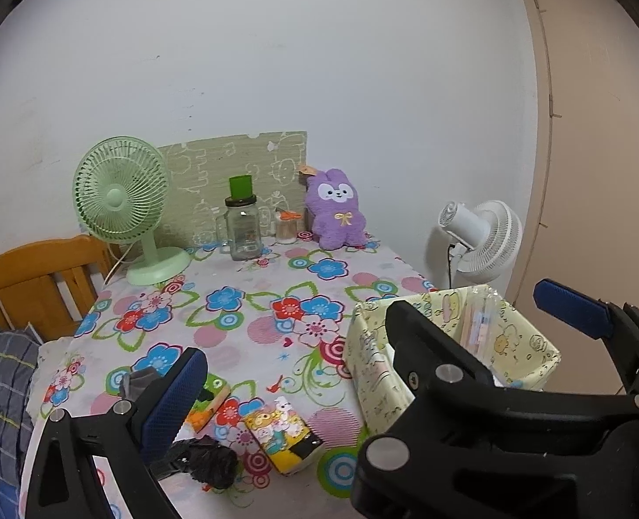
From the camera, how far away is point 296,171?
70.0 centimetres

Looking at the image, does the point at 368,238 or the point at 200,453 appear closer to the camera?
the point at 200,453

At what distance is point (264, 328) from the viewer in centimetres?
39.5

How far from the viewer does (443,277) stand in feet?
3.365

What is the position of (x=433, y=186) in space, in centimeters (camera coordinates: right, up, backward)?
(38.4, 25.0, -83.8)

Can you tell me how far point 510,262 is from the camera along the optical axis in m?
0.651

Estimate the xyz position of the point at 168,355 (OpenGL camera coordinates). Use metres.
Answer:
(-0.219, -0.136, -0.331)

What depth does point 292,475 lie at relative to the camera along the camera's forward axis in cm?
19.3

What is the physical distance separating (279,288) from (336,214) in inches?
9.67

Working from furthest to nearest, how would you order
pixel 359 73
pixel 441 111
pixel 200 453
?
1. pixel 441 111
2. pixel 359 73
3. pixel 200 453

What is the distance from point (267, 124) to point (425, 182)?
0.527 m

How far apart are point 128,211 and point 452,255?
86.4 centimetres

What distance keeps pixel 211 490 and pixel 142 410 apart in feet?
0.671

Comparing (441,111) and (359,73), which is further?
(441,111)

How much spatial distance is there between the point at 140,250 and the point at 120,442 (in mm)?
738

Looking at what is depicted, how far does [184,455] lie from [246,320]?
25.3 cm

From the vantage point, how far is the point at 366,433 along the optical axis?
0.237 meters

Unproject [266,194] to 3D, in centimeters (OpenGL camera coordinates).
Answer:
(-14.2, 17.4, -70.3)

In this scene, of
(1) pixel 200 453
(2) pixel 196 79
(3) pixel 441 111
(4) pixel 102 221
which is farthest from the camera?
(3) pixel 441 111

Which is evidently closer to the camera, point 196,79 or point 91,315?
point 91,315

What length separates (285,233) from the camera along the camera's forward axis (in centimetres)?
68.1

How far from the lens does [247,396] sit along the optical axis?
280mm

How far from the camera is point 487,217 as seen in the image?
0.751 metres
